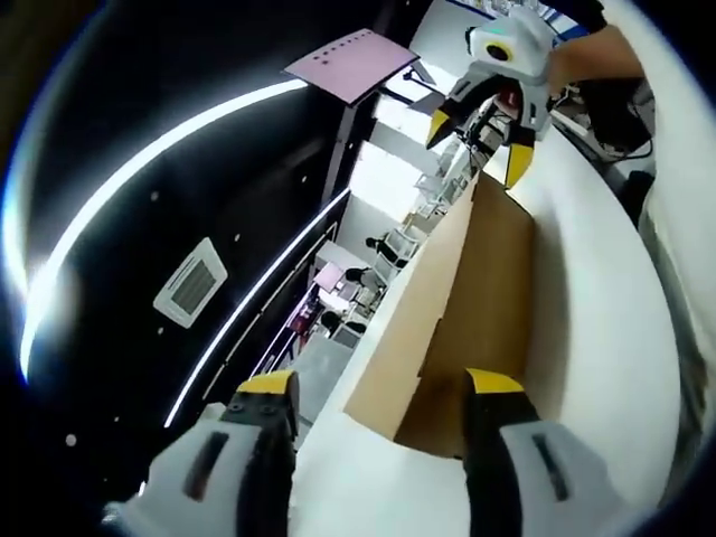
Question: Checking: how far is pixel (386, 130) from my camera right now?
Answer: Around 4460 millimeters.

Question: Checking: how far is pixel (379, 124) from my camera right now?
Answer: Around 4428 millimeters.

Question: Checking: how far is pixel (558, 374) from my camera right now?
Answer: Around 118 millimeters.

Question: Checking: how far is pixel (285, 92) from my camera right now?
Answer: Around 1775 millimeters.

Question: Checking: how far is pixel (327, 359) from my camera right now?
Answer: Around 1177 millimeters.

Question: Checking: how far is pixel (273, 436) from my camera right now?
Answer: Around 59 millimeters.

